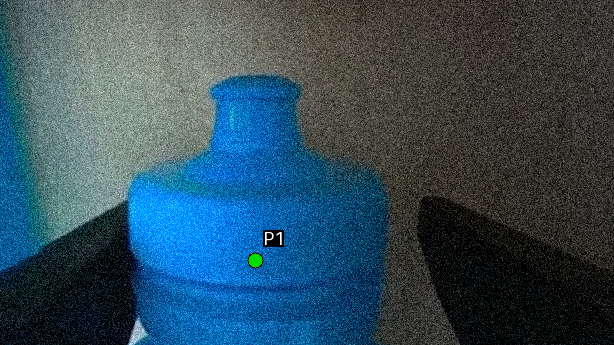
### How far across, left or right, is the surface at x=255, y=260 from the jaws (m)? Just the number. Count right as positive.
-0.007

